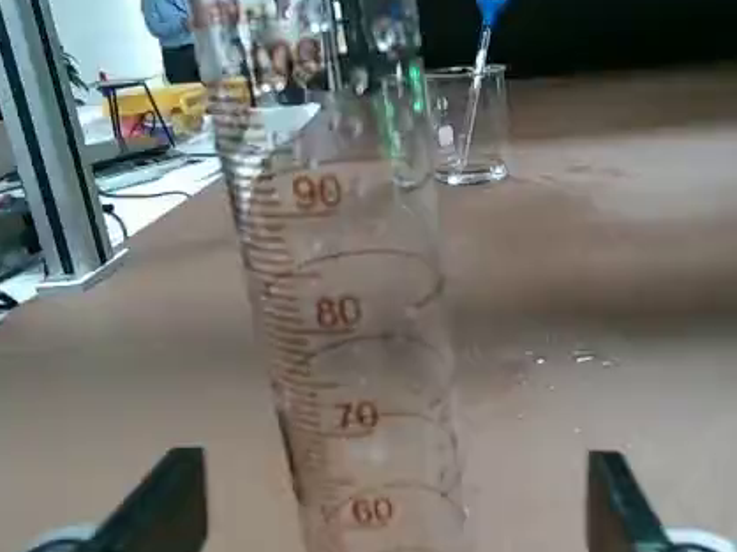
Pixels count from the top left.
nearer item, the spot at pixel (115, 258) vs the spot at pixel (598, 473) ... the spot at pixel (598, 473)
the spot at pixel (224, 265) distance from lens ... 59.1 centimeters
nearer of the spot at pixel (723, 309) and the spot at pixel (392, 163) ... the spot at pixel (392, 163)
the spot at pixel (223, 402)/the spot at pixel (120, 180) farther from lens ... the spot at pixel (120, 180)
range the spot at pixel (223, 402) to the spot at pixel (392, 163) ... 28.9 centimeters
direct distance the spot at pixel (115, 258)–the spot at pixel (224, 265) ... 10.5 centimeters
